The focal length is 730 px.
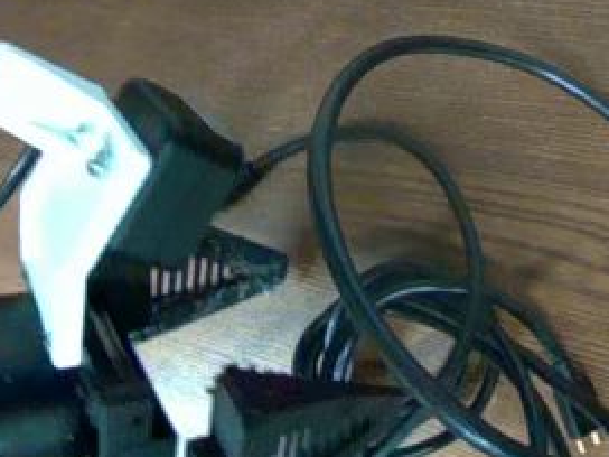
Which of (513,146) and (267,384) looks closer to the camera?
(267,384)

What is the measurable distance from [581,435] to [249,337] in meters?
0.164

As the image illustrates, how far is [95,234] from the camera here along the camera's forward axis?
205 mm

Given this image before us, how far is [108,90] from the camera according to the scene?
0.415m

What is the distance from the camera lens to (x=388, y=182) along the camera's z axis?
0.316 meters

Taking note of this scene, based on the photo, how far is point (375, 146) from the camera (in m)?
0.320

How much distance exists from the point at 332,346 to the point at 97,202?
0.440ft

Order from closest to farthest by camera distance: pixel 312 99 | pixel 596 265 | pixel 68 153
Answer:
1. pixel 68 153
2. pixel 596 265
3. pixel 312 99

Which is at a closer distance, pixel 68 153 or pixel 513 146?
pixel 68 153

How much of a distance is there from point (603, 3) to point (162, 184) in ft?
0.586

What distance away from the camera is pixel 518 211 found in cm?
28.1

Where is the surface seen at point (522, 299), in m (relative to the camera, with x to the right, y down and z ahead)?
(0.087, 0.028, 0.278)

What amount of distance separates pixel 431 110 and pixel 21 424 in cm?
19.0

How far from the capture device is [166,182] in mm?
203

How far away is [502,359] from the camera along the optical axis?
0.859 feet

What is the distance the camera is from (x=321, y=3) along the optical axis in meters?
0.339

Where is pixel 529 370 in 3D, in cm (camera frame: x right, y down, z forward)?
(8.3, 5.3, 25.8)

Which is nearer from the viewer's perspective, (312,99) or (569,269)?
(569,269)

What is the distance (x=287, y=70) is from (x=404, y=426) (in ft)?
0.590

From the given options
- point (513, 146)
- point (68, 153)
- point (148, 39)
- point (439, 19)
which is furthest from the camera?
point (148, 39)

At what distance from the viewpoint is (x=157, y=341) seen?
38.9cm

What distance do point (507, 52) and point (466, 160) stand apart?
46 millimetres

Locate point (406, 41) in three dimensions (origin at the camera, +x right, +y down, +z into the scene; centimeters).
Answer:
(4.1, -7.4, 28.9)
